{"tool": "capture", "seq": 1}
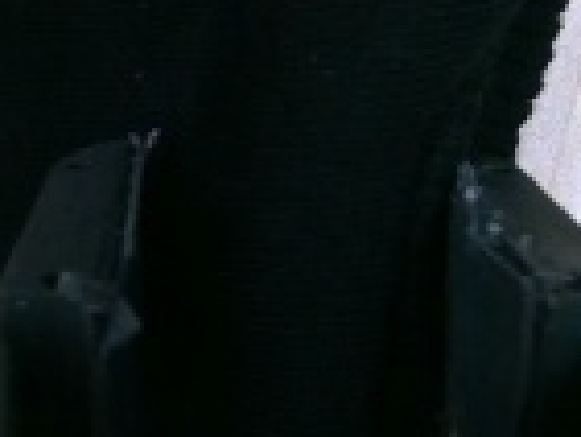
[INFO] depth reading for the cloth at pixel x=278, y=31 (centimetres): 8.3
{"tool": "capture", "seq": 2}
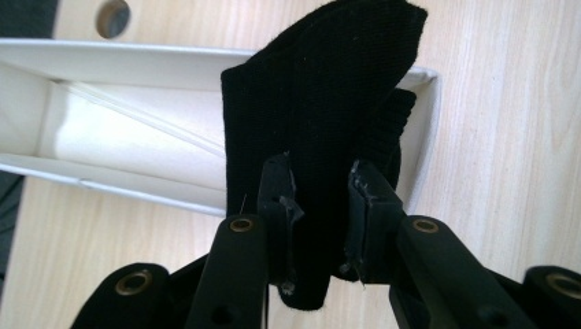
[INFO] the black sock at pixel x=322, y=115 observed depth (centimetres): 8.8
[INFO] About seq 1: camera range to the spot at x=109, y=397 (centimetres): 7.1
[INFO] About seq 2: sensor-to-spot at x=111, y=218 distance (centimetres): 32.4
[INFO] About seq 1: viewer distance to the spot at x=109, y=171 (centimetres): 9.0
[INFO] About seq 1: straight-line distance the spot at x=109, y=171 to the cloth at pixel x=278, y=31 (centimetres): 2.3
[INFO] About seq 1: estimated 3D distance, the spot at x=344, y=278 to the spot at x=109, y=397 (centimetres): 2.6
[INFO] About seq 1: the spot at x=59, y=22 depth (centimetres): 9.6
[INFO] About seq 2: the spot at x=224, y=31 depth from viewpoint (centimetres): 30.9
